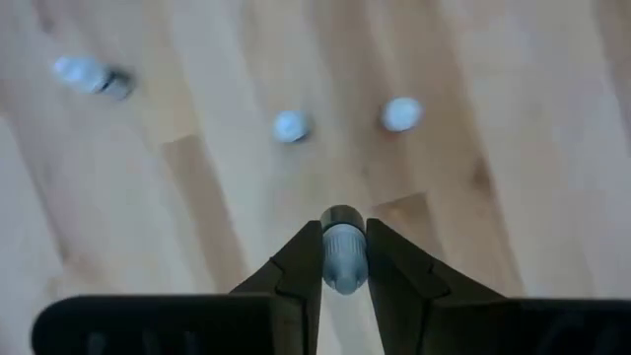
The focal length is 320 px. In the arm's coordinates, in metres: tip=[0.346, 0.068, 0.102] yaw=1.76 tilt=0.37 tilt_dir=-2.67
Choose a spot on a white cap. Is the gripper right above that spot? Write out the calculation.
White cap: pixel (404, 111)
Where the gripper would land: (347, 236)
Offset right in the picture: about 0.029 m
Offset up in the picture: about 0.057 m
Picture right, in the arm's axes = (cos(yaw), sin(yaw)) = (cos(1.76), sin(1.76)) = (-0.188, 0.982)
Picture up, in the arm's axes = (-sin(yaw), cos(yaw)) = (-0.982, -0.188)
Move = offset right * picture right + offset up * picture up = 0.029 * (-0.188, 0.982) + 0.057 * (-0.982, -0.188) = (-0.061, 0.018) m
Target = tip + move = (0.346, 0.068) + (-0.061, 0.018) = (0.285, 0.086) m
Length of the move = sqrt((-0.061)^2 + 0.018^2) = 0.064 m
Lined up (within 0.02 m)? 0.064 >= 0.02, so no
